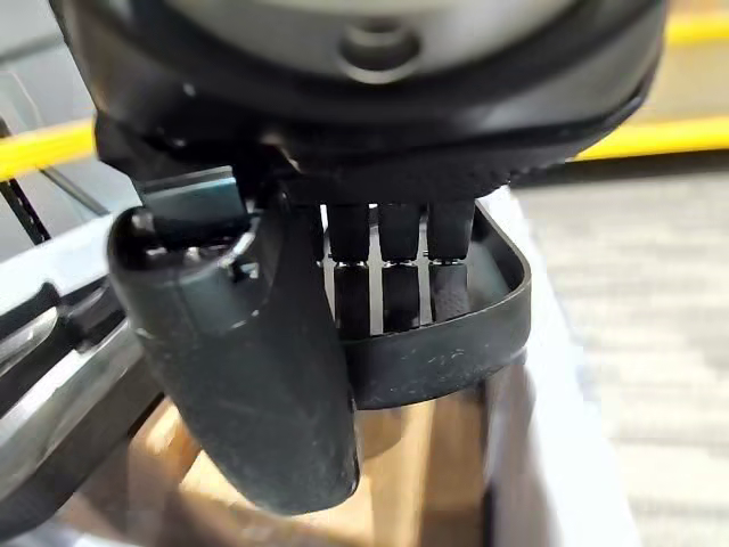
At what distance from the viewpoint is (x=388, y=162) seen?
2.39 inches

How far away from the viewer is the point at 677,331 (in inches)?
27.46

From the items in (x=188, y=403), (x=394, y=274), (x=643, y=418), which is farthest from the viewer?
(x=643, y=418)

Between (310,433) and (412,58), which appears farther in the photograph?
(310,433)

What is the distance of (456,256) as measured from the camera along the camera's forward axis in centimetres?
14.0

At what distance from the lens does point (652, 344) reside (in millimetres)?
682

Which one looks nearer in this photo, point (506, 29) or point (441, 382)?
point (506, 29)

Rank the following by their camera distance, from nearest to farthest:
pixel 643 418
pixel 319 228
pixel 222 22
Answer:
pixel 222 22, pixel 319 228, pixel 643 418

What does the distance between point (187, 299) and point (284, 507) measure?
0.058 m

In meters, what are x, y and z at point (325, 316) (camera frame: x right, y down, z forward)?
(-0.009, 0.007, 0.075)

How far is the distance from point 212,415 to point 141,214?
40mm

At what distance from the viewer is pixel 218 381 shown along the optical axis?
63 millimetres

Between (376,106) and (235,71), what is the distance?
0.065 ft

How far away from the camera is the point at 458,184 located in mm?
68

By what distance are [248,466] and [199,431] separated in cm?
1.4

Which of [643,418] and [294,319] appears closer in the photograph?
[294,319]

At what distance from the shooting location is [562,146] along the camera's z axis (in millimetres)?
58

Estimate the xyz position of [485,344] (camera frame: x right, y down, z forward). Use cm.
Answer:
(3.8, 1.9, 10.9)

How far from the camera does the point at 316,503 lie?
3.27 inches

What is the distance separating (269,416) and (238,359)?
15 millimetres

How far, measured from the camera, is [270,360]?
0.063 m

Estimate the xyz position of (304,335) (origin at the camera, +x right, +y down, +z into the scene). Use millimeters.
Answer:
(-12, 10, 68)

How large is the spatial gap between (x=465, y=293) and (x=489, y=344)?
0.103 ft
